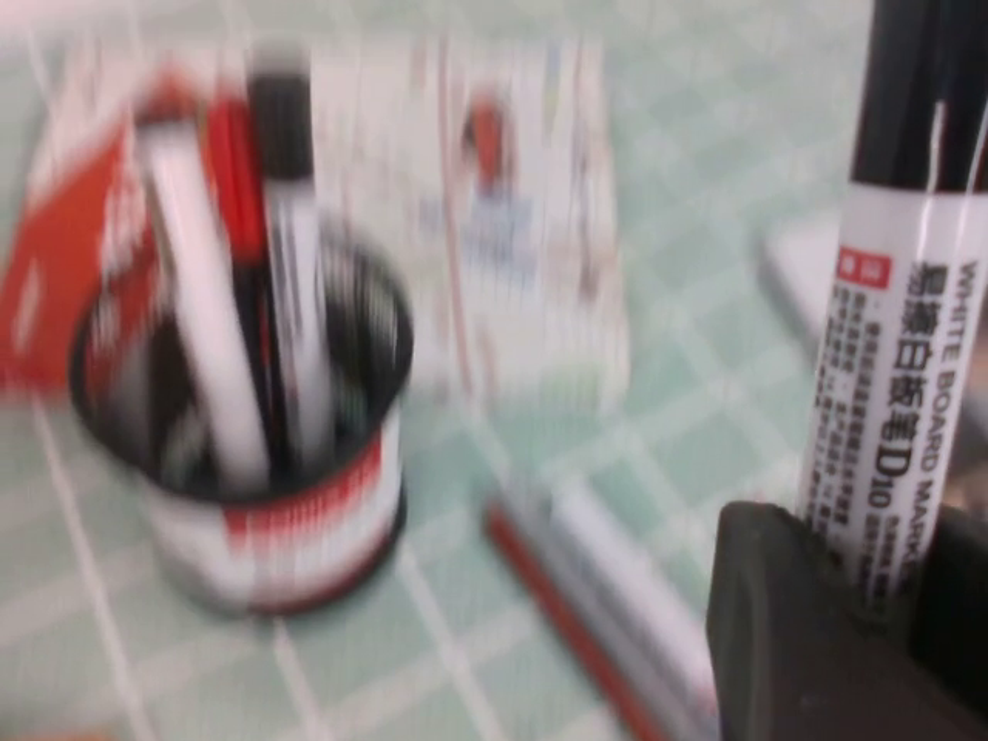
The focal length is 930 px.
Give your best guess for how wide the red pen at column 232, row 142 is. Answer in a sentence.

I'd say 1 centimetre.

Longest visible extent of the red pen at column 232, row 142? Tell me briefly.

Best guess, 11 centimetres.

